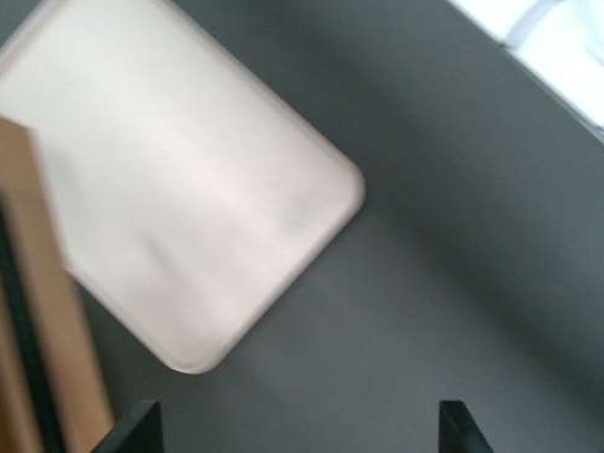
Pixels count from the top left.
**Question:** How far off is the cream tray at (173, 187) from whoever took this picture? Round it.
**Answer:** 49 cm.

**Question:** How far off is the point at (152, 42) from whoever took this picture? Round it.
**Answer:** 50 cm.

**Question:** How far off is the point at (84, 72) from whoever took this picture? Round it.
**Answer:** 51 cm.

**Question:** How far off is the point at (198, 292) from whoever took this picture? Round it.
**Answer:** 48 cm.

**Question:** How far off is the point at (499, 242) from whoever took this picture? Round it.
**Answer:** 46 cm.

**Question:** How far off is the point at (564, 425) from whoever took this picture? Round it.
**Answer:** 44 cm.

